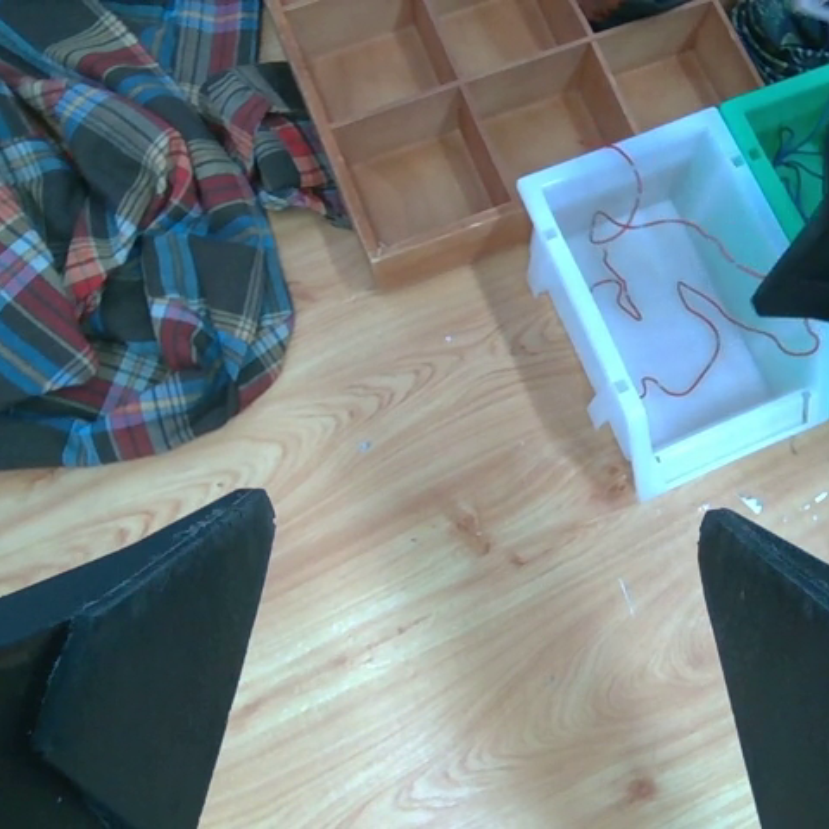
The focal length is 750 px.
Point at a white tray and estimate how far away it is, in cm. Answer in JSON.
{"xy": [664, 449], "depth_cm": 40.1}
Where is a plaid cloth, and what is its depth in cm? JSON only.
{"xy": [18, 311], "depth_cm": 39.5}
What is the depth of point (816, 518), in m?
0.442
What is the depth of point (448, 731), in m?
0.413
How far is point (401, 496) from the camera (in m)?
0.439
